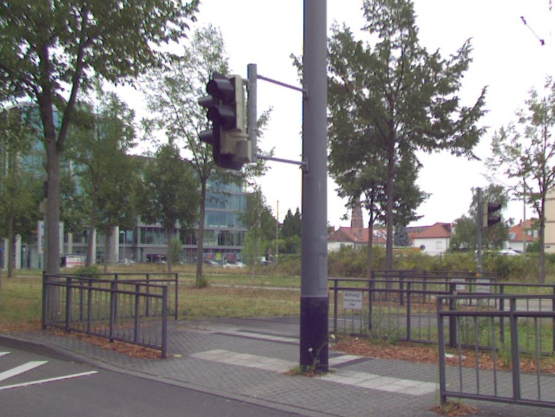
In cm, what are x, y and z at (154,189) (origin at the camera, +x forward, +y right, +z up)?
(4928, -934, 139)

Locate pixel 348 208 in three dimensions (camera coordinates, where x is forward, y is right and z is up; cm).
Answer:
(3738, 428, 1)

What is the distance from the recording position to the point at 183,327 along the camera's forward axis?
37.4ft

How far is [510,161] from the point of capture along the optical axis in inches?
1070

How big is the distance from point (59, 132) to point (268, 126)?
631 inches

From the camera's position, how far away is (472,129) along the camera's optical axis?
2041cm

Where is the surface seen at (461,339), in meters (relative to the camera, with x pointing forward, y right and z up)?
(9.43, 2.82, -1.94)

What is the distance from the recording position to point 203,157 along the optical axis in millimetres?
27608

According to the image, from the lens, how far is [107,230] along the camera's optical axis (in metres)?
56.9

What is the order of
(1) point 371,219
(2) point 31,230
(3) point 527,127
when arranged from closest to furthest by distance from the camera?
(3) point 527,127
(1) point 371,219
(2) point 31,230

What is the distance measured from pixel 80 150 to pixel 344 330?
2560 cm

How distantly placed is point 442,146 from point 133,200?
33.9m

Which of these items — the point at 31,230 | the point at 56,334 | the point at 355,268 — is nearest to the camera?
the point at 56,334

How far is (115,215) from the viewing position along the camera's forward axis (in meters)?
56.2

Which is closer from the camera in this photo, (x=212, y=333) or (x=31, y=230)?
(x=212, y=333)

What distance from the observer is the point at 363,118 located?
1863 cm

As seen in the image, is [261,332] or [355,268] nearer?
[261,332]

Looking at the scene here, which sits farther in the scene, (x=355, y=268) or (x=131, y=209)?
(x=131, y=209)

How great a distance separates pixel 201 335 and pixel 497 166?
76.6 ft

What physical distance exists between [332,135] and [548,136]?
22.5 m

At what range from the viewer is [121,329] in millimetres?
11097

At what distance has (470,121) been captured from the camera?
64.6 feet

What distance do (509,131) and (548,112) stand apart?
3175mm
